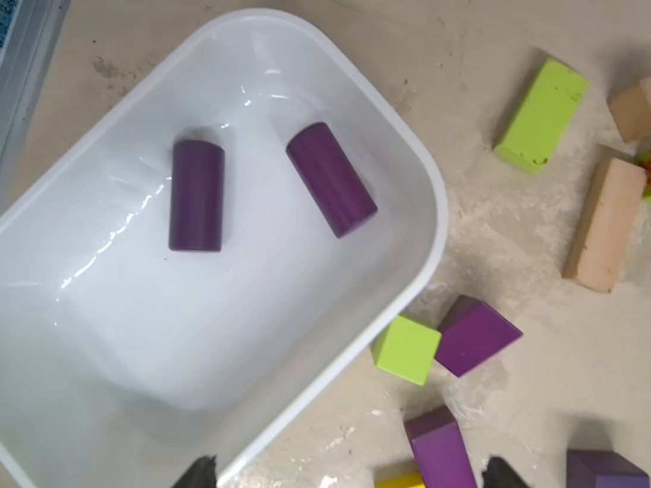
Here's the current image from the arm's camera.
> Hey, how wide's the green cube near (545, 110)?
3.1 centimeters
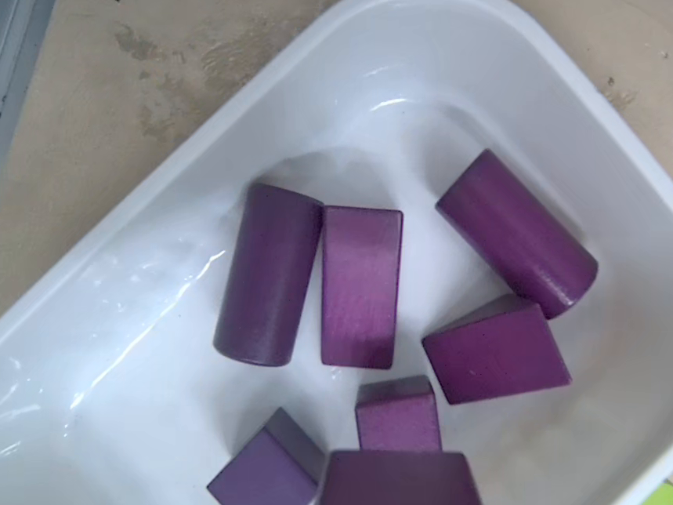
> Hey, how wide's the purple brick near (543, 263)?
2.8 centimeters
